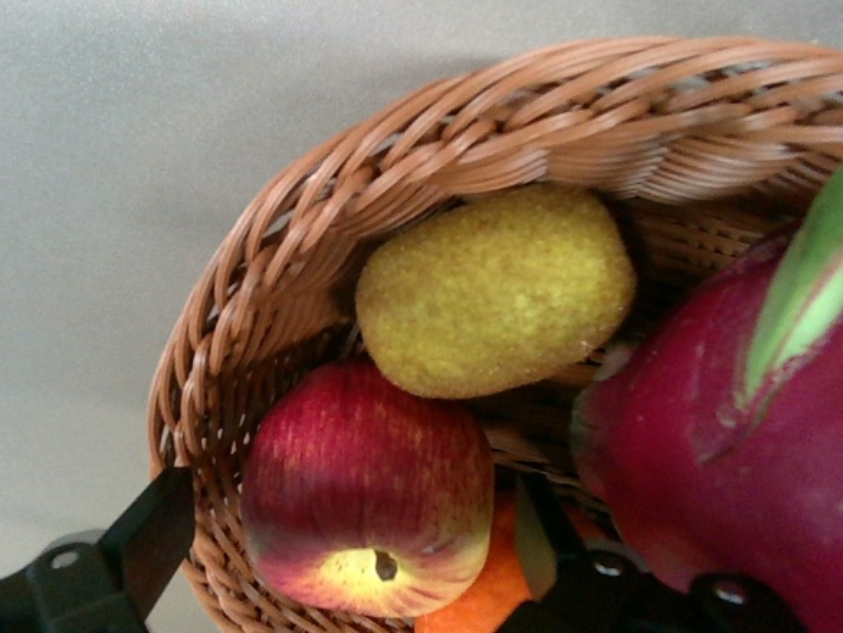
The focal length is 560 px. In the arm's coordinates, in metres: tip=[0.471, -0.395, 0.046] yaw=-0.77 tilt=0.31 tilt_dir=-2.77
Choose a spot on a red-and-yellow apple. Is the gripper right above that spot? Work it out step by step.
Red-and-yellow apple: pixel (366, 484)
Where the gripper would land: (355, 504)
Gap right in the image ~ 0.008 m
Gap up in the image ~ 0.026 m
Image right, in the arm's axes = (cos(yaw), sin(yaw)) = (cos(-0.77), sin(-0.77)) = (0.718, -0.696)
Image up, in the arm's axes = (-sin(yaw), cos(yaw)) = (0.696, 0.718)
Move = gap right * image right + gap up * image up = 0.008 * (0.718, -0.696) + 0.026 * (0.696, 0.718) = (0.024, 0.013) m
Target = tip + move = (0.471, -0.395) + (0.024, 0.013) = (0.495, -0.382) m
Distance to move = sqrt(0.024**2 + 0.013**2) = 0.027 m
Lined up (within 0.02 m)? 0.027 >= 0.02, so no
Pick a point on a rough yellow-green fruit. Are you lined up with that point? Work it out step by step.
Rough yellow-green fruit: pixel (494, 288)
Where the gripper would land: (355, 504)
Gap right in the image ~ 0.037 m
Gap up in the image ~ 0.075 m
Image right, in the arm's axes = (cos(yaw), sin(yaw)) = (cos(-0.77), sin(-0.77)) = (0.718, -0.696)
Image up, in the arm's axes = (-sin(yaw), cos(yaw)) = (0.696, 0.718)
Move = gap right * image right + gap up * image up = 0.037 * (0.718, -0.696) + 0.075 * (0.696, 0.718) = (0.079, 0.028) m
Target = tip + move = (0.471, -0.395) + (0.079, 0.028) = (0.550, -0.367) m
Distance to move = sqrt(0.079**2 + 0.028**2) = 0.084 m
Lined up (within 0.02 m)? 0.084 >= 0.02, so no
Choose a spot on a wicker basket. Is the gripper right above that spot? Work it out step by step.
Wicker basket: pixel (301, 229)
Where the gripper would land: (355, 504)
Gap right in the image ~ -0.004 m
Gap up in the image ~ 0.088 m
Image right, in the arm's axes = (cos(yaw), sin(yaw)) = (cos(-0.77), sin(-0.77)) = (0.718, -0.696)
Image up, in the arm's axes = (-sin(yaw), cos(yaw)) = (0.696, 0.718)
Move = gap right * image right + gap up * image up = -0.004 * (0.718, -0.696) + 0.088 * (0.696, 0.718) = (0.058, 0.066) m
Target = tip + move = (0.471, -0.395) + (0.058, 0.066) = (0.529, -0.329) m
Distance to move = sqrt(0.058**2 + 0.066**2) = 0.088 m
Lined up (within 0.02 m)? 0.088 >= 0.02, so no
